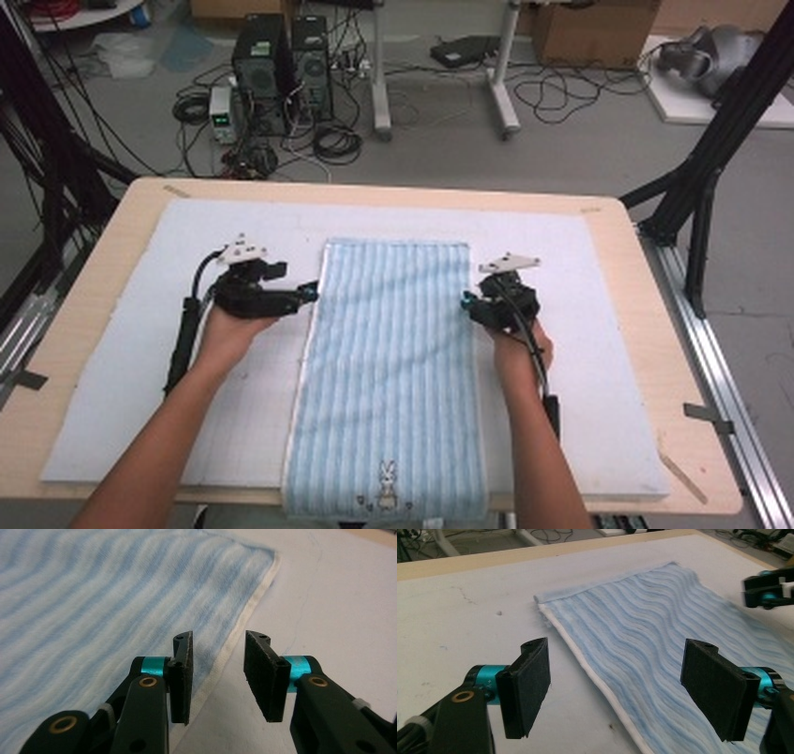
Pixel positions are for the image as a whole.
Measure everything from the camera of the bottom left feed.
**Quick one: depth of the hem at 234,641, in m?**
0.140 m

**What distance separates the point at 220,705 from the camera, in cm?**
11.8 cm

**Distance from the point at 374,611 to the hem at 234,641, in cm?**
12.3 cm

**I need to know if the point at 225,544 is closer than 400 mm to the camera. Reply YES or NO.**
YES

